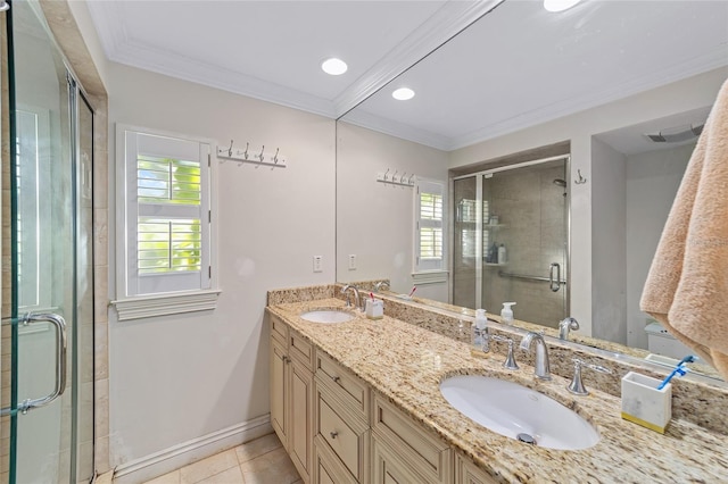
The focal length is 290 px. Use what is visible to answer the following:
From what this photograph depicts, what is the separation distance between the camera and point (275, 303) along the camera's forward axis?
2.07m

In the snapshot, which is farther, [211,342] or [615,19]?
[211,342]

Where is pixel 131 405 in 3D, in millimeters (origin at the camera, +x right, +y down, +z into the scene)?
(-1290, 905, 1634)

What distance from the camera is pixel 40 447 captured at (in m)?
1.09

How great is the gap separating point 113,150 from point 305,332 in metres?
1.42

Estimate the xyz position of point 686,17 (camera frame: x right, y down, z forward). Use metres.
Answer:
(0.95, -0.66, 0.87)

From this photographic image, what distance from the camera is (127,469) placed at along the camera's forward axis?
161 centimetres

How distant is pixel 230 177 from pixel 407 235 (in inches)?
47.4

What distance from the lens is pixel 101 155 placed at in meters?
1.56

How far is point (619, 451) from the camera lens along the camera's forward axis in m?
0.68

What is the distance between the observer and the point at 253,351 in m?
1.99

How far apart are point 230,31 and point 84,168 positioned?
1008 mm

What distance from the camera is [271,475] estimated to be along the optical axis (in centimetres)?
168

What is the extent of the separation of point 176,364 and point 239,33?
74.2 inches

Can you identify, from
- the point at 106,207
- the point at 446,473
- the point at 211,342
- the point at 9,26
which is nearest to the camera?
the point at 446,473

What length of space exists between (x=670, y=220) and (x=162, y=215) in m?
2.07

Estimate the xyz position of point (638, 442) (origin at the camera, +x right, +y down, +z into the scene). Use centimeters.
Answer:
(65, 48, 70)

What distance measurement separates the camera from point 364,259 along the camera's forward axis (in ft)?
7.31

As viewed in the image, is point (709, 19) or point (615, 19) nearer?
point (709, 19)

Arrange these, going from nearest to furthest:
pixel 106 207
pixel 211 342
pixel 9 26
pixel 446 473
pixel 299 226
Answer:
pixel 446 473, pixel 9 26, pixel 106 207, pixel 211 342, pixel 299 226

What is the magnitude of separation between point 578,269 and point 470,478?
2.65 feet

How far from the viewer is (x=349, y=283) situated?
2.27 meters
